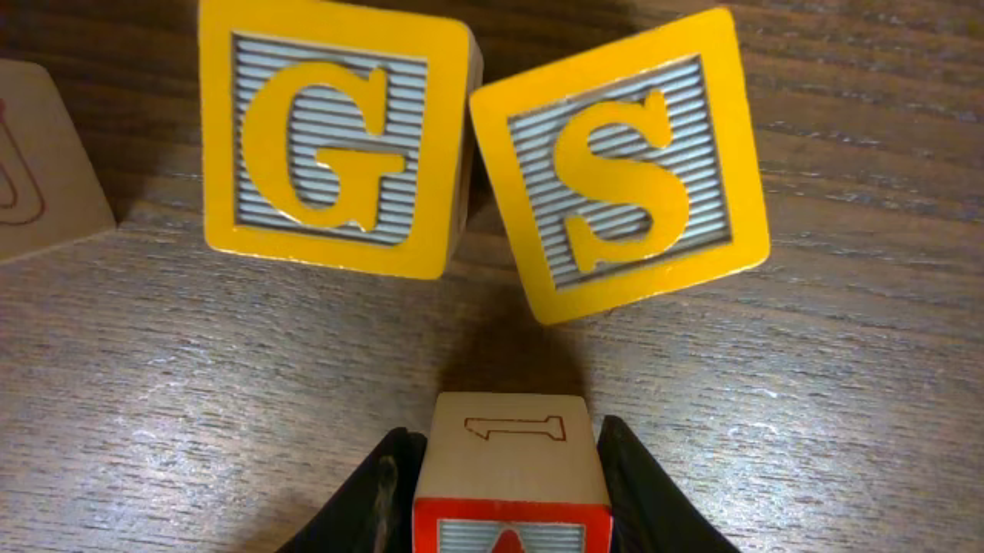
I'm wondering how far the cube at (511, 498) is from the block at (617, 140). Roughly is fine. Answer in a sentence. The Euclidean distance from the block at (617, 140) to the cube at (511, 498) measures 5 cm.
Planning a pinch grasp on the block at (617, 140): how wide is it? Roughly is fine. Answer in a sentence. The real-world width of the block at (617, 140) is close to 3 cm.
please estimate depth for the block at (617, 140)
Roughly is fine. Answer in a sentence. The range from the camera to the block at (617, 140) is 6 cm.
